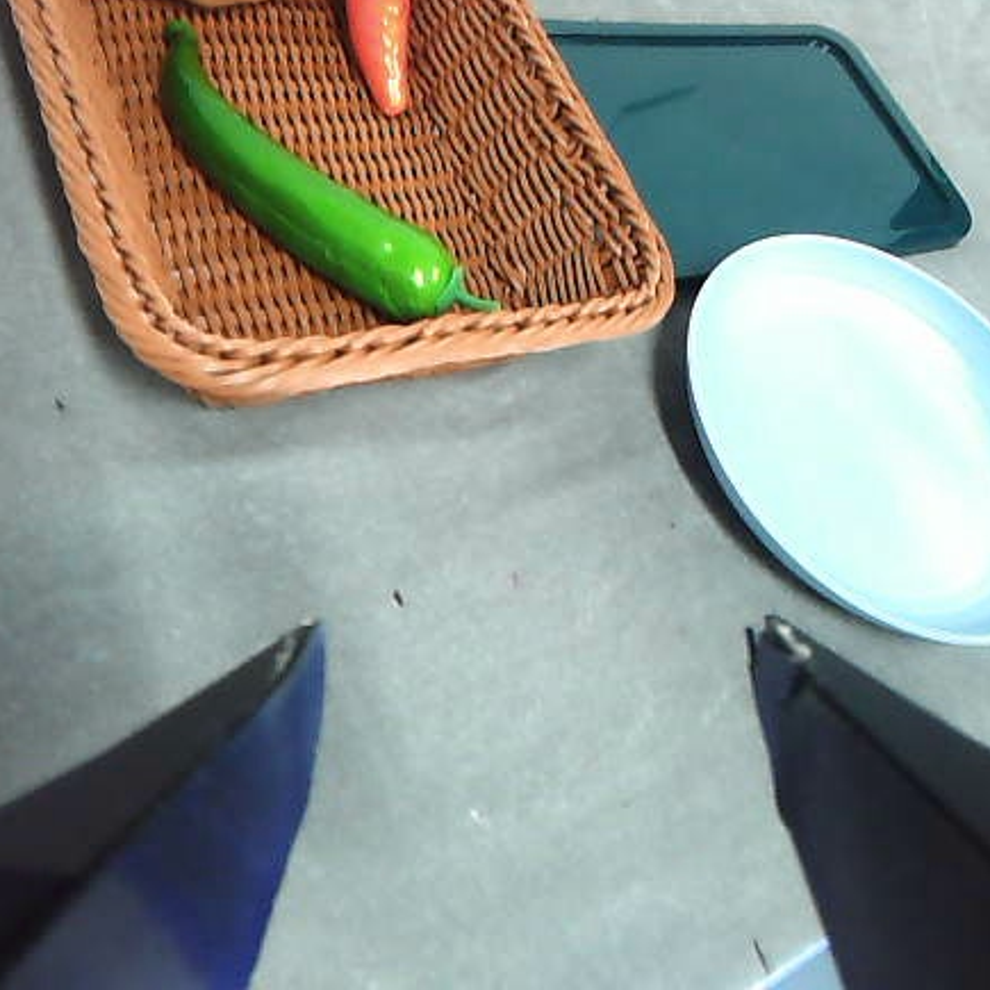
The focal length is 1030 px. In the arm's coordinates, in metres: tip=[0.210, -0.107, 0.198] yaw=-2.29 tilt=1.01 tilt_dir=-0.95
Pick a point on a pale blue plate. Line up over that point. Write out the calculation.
Pale blue plate: pixel (893, 449)
Where the gripper would land: (300, 930)
Error right in the image: about 0.237 m
Error up in the image: about 0.212 m
Image right, in the arm's axes = (cos(yaw), sin(yaw)) = (cos(-2.29), sin(-2.29)) = (-0.659, -0.752)
Image up, in the arm's axes = (-sin(yaw), cos(yaw)) = (0.752, -0.659)
Move = error right * image right + error up * image up = 0.237 * (-0.659, -0.752) + 0.212 * (0.752, -0.659) = (0.003, -0.318) m
New position = tip + move = (0.210, -0.107) + (0.003, -0.318) = (0.213, -0.425) m
Length of the move = sqrt(0.003^2 + (-0.318)^2) = 0.318 m
Already lined up (within 0.02 m)? 0.318 >= 0.02, so no
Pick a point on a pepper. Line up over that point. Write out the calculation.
Pepper: pixel (372, 251)
Where the gripper would land: (300, 930)
Error right in the image: about -0.010 m, ignoring height (the point only appears right of the landing spot because of the viewpoint)
Error up in the image: about 0.206 m
Image right, in the arm's axes = (cos(yaw), sin(yaw)) = (cos(-2.29), sin(-2.29)) = (-0.659, -0.752)
Image up, in the arm's axes = (-sin(yaw), cos(yaw)) = (0.752, -0.659)
Move = error right * image right + error up * image up = -0.010 * (-0.659, -0.752) + 0.206 * (0.752, -0.659) = (0.162, -0.128) m
New position = tip + move = (0.210, -0.107) + (0.162, -0.128) = (0.372, -0.235) m
Length of the move = sqrt(0.162^2 + (-0.128)^2) = 0.206 m
Already lined up (within 0.02 m)? 0.206 >= 0.02, so no
